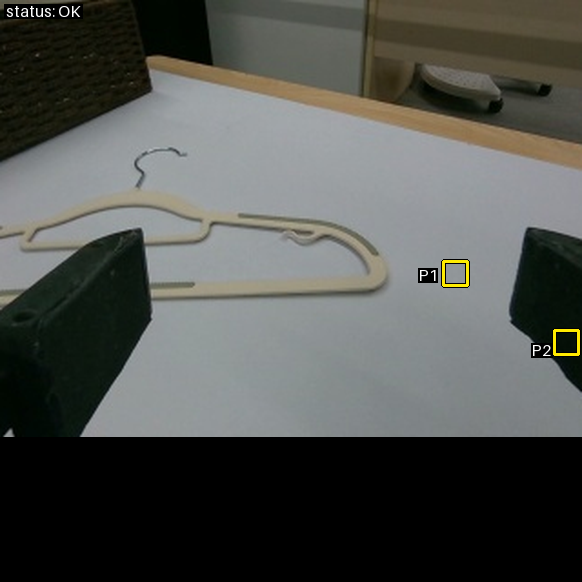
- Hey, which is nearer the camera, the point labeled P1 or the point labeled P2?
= point labeled P2
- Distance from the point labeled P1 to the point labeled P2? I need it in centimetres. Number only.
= 21
